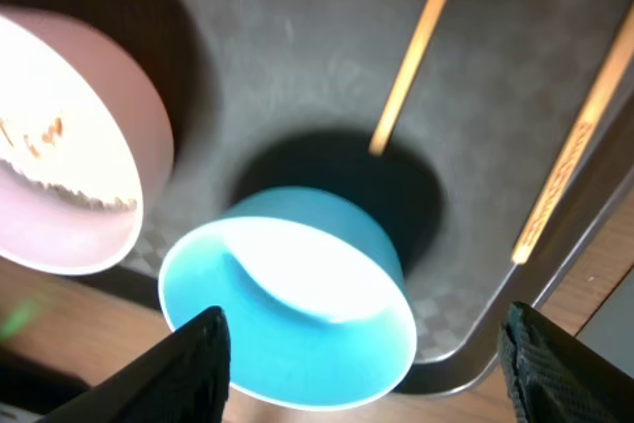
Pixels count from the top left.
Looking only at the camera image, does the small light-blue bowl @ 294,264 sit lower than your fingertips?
No.
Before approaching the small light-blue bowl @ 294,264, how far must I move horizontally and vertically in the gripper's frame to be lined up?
The gripper should go 1.4 inches to the left and 2.4 inches down.
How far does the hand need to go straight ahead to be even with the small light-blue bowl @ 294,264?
Around 4.7 inches forward.
